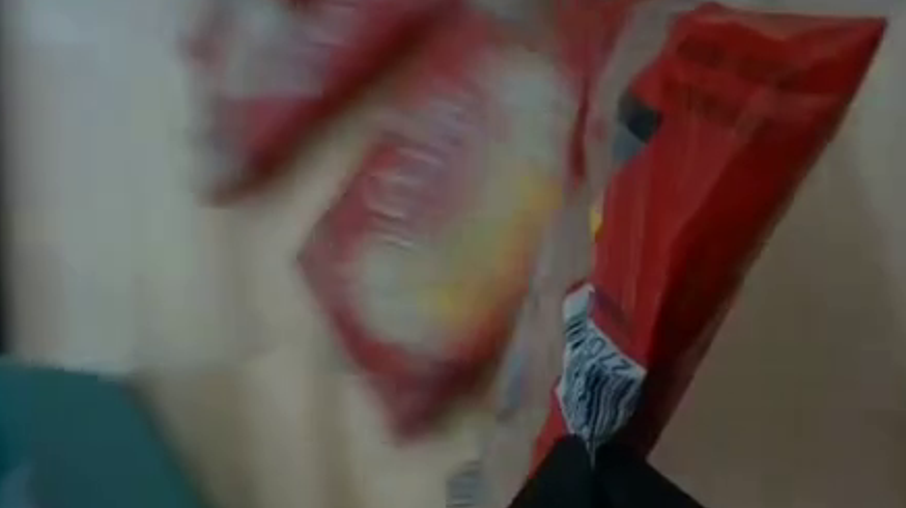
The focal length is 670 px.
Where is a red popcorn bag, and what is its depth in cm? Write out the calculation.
Location: (419, 254)
Endpoints: (361, 367), (551, 51)
Size in the image = √((551 - 361)² + (367 - 51)²) = 369 px
Physical size ≈ 14.4 cm
Distance from the camera = focal length × physical size / size in the image = 670 × 14.4 / 369 = 26.1 cm
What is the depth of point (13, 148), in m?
0.471
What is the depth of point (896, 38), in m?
0.184
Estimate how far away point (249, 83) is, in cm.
33.4
